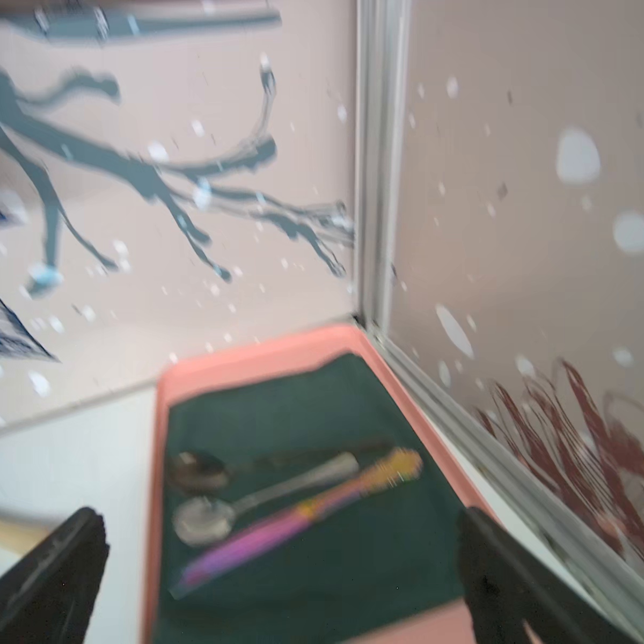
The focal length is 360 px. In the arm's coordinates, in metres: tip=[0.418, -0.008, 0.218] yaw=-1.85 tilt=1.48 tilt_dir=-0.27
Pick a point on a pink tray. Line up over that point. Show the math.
Pink tray: at (156, 445)
Going straight down, the gripper lands: below the image
Error right in the image ≈ -0.133 m
Error up in the image ≈ 0.189 m
Image right, in the arm's axes = (cos(yaw), sin(yaw)) = (cos(-1.85), sin(-1.85)) = (-0.276, -0.961)
Image up, in the arm's axes = (-sin(yaw), cos(yaw)) = (0.961, -0.276)
Move = error right × image right + error up × image up = -0.133 × (-0.276, -0.961) + 0.189 × (0.961, -0.276) = (0.218, 0.076) m
Goal = tip + move = (0.418, -0.008) + (0.218, 0.076) = (0.636, 0.068) m
Length of the move = √(0.218² + 0.076²) = 0.231 m
Lined up before moving (within 0.02 m)? 0.231 ≥ 0.02, so no
